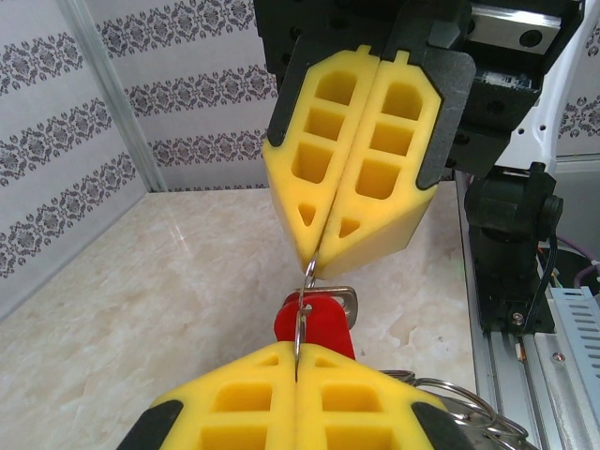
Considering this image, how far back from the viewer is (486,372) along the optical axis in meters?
0.364

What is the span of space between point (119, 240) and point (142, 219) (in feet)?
0.245

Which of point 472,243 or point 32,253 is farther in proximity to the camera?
point 32,253

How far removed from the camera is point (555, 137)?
1.180 feet

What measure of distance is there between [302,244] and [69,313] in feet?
2.013

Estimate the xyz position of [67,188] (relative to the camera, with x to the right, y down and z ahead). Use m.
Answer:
(-0.473, -0.082, 0.763)

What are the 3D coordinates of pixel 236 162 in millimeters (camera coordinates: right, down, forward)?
(-135, -156, 877)

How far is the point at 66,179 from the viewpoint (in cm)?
76.3

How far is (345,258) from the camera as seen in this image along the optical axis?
4.07 inches

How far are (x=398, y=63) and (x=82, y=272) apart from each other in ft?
2.369

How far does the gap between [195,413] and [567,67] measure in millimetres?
441

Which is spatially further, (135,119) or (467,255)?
(135,119)

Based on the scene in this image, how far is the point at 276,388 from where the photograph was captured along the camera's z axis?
0.229 feet

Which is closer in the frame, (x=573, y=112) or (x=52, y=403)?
(x=52, y=403)

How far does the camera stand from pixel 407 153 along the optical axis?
10.1 centimetres

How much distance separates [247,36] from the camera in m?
0.699

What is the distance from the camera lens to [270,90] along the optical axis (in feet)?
2.458
